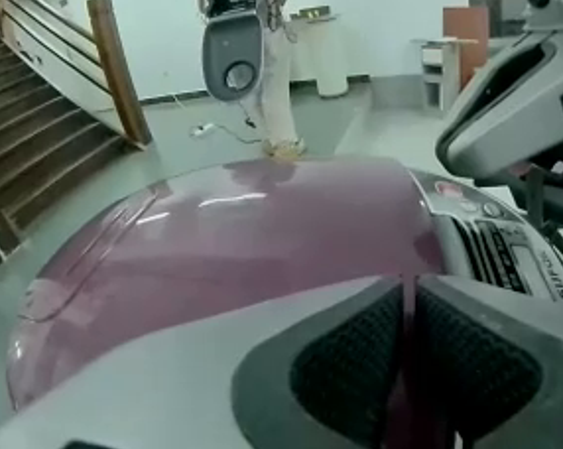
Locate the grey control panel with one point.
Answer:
(512, 249)

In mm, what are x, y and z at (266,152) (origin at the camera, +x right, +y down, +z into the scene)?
(-111, -468, 2017)

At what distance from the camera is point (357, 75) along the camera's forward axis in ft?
8.927

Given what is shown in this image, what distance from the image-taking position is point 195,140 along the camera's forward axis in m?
2.485

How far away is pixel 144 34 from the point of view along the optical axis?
336.5cm

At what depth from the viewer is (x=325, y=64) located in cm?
239.7

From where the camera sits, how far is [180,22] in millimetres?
3088

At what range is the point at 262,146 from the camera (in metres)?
2.073

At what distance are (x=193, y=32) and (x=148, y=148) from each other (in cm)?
157.3

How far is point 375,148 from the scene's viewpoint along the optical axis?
2.104m

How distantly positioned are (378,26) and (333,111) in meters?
1.039

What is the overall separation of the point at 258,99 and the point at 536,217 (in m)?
1.681

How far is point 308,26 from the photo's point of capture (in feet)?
7.286

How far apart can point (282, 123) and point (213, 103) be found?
5.630 feet

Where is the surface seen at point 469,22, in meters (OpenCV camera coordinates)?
(1.570, -1.769, 1.835)
